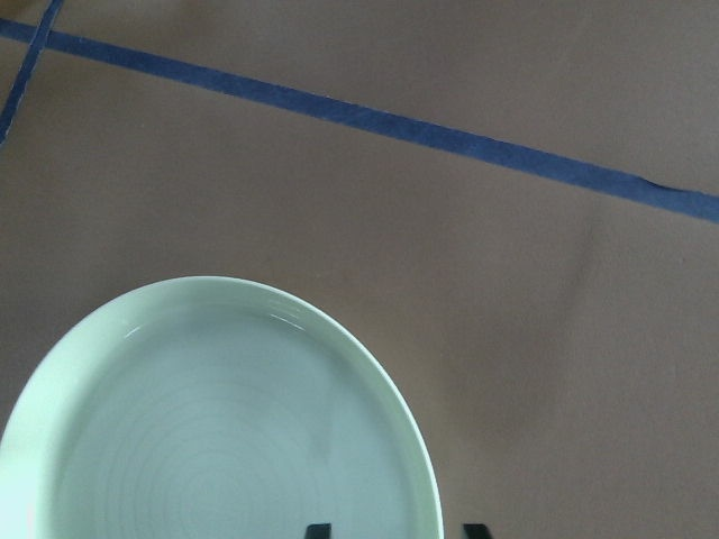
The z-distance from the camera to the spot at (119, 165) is 246 mm.
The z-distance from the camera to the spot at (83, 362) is 231 mm.
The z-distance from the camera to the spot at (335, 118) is 230 mm.
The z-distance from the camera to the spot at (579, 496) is 188 mm.
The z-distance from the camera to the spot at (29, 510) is 229 mm.
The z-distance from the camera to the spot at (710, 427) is 182 mm.
